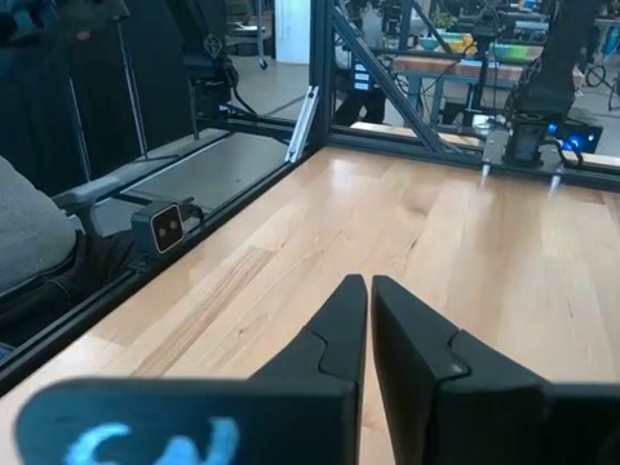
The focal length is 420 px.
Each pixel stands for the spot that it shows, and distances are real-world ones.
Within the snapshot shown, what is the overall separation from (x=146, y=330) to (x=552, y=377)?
13.08 inches

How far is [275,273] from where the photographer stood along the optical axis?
0.435 m

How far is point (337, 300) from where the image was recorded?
87mm

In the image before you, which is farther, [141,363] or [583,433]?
[141,363]

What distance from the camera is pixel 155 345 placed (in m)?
0.345

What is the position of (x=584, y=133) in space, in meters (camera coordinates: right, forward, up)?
(1.363, 1.994, 0.490)

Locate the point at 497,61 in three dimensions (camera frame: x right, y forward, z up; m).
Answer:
(0.795, 1.713, 0.723)

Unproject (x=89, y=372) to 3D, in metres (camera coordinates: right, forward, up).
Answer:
(-0.166, 0.320, -0.106)

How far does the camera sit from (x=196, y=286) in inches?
16.44

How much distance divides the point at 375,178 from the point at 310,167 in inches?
4.55

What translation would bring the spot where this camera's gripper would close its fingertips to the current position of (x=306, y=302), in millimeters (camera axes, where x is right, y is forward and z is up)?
(-18, 284, -49)

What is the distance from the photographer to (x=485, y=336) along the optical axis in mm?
354

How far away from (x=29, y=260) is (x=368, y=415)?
0.401 metres

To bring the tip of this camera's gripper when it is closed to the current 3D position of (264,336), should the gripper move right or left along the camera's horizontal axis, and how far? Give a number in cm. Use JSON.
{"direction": "left", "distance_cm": 5.3}

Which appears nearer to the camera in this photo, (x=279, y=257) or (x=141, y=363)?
(x=141, y=363)

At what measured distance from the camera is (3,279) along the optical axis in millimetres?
439

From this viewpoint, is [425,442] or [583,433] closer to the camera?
[583,433]

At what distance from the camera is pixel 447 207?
577 mm

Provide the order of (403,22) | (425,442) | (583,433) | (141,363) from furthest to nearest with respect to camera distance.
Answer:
(403,22)
(141,363)
(425,442)
(583,433)

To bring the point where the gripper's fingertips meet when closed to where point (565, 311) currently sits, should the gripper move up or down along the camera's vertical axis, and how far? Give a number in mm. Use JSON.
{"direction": "down", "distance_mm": 58}

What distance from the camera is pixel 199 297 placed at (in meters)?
0.401

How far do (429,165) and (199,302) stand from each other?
1.603 ft

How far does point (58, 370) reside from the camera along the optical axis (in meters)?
0.323

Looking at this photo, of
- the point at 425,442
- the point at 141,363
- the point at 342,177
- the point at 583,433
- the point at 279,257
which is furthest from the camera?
the point at 342,177

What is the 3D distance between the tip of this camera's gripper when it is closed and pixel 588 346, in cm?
33.2

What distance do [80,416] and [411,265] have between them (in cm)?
43.7

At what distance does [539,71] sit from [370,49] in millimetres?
264
